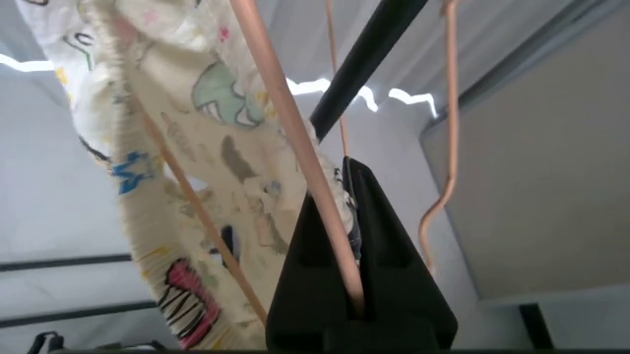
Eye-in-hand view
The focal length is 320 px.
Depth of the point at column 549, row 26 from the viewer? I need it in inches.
around 47.2in

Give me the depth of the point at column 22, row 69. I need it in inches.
around 42.1in

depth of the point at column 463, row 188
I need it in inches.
around 55.6in

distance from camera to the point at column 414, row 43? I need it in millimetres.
around 1302mm

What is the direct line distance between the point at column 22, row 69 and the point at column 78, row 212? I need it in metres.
around 0.552m

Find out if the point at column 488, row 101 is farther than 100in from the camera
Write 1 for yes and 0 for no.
0

